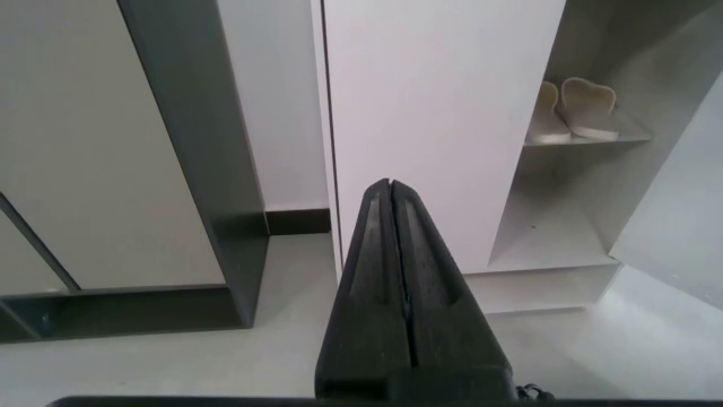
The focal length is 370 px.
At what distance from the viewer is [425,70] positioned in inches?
14.86

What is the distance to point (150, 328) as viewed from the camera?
24.97 inches

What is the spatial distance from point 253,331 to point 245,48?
0.484 m

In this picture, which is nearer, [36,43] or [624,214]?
[36,43]

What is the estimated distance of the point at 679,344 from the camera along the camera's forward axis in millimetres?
621

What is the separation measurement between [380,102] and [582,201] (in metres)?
0.481

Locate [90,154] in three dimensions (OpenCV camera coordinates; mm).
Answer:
(-312, -63, 418)

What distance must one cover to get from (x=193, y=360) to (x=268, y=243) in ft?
0.904

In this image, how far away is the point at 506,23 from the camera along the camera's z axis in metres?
0.352

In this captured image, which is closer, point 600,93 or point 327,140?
point 327,140

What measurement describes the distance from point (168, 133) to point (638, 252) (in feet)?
2.201

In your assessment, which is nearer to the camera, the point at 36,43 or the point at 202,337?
the point at 36,43

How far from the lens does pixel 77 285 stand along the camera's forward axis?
1.806 feet

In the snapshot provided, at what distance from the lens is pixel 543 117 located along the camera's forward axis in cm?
52.3

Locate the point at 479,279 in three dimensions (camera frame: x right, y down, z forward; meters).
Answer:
(0.217, 0.130, 0.676)

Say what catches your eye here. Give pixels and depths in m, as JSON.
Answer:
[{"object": "cream slippers", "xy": [574, 104], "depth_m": 0.550}]

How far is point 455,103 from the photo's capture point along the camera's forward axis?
40.2 centimetres

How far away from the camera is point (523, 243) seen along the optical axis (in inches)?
24.41
